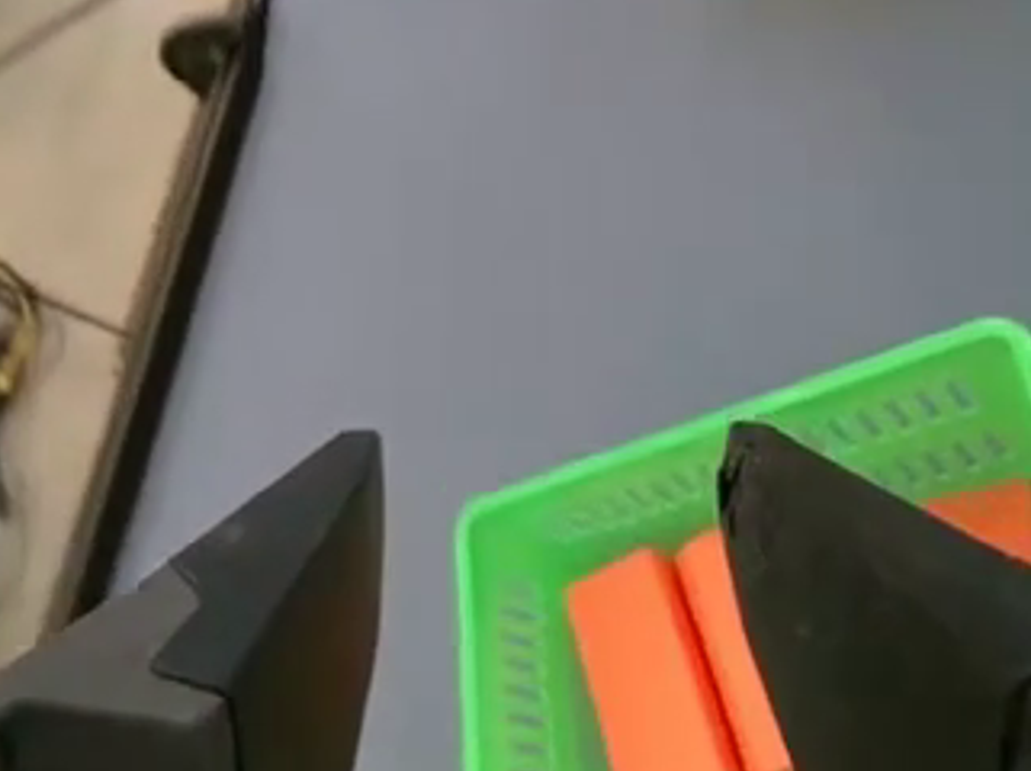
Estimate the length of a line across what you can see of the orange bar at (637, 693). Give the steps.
Physical size ≈ 3.0 cm
Opposite edges: (595, 707), (709, 672)
Apparent size = √((709 − 595)² + (707 − 672)²) = 119 px
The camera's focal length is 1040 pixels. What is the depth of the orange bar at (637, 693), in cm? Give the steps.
Distance from the camera = focal length × physical size ÷ apparent size = 1040 × 3.0 ÷ 119 = 26.2 cm
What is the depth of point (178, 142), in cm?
260.9
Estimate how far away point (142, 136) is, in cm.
275.4
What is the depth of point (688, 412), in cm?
32.6
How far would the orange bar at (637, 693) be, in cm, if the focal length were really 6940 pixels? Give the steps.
Distance from the camera = focal length × physical size ÷ apparent size = 6940 × 3.0 ÷ 119 = 175.0 cm
